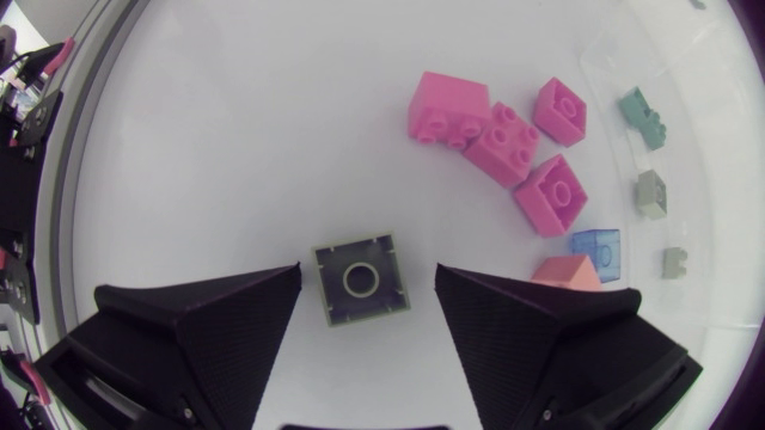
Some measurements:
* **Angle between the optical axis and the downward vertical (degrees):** 12
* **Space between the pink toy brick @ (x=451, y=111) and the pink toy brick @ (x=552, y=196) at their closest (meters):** 0.033
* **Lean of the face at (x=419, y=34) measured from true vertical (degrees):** 90
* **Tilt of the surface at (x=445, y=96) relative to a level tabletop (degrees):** 1
